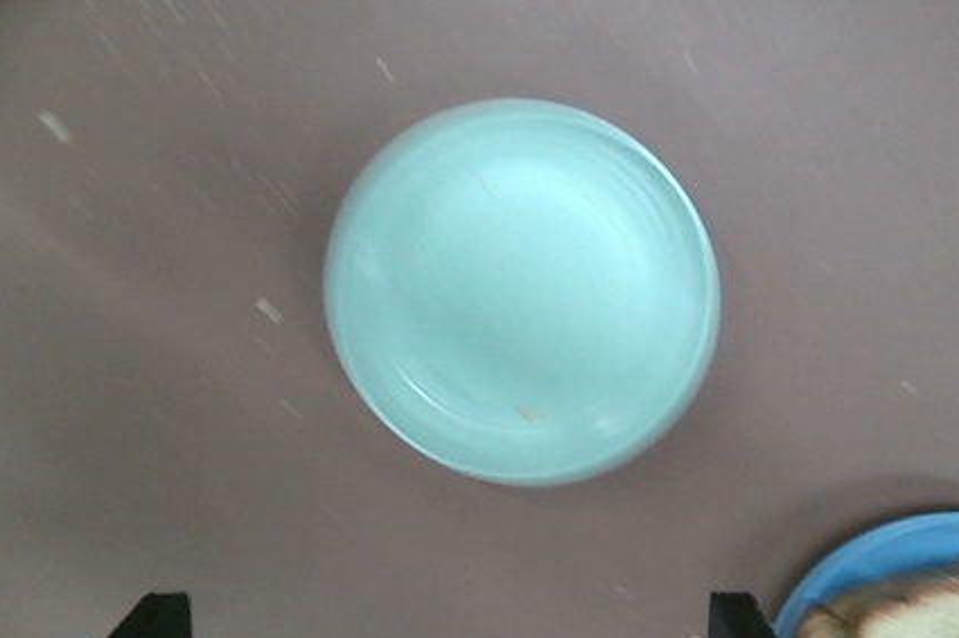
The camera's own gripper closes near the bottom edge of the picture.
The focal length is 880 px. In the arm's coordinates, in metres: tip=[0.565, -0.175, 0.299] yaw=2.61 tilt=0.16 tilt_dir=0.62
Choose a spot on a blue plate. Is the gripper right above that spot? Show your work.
Blue plate: pixel (524, 294)
Where the gripper would land: (526, 261)
Error right in the picture ≈ -0.001 m
Error up in the picture ≈ -0.018 m
Picture right, in the arm's axes = (cos(yaw), sin(yaw)) = (cos(2.61), sin(2.61)) = (-0.862, 0.507)
Picture up, in the arm's axes = (-sin(yaw), cos(yaw)) = (-0.507, -0.862)
Move = error right · picture right + error up · picture up = -0.001 · (-0.862, 0.507) + (-0.018) · (-0.507, -0.862) = (0.010, 0.015) m
Goal = tip + move = (0.565, -0.175) + (0.010, 0.015) = (0.575, -0.160) m
Distance to move = √(0.010² + 0.015²) = 0.018 m
Lined up (within 0.02 m)? 0.018 < 0.02, so yes
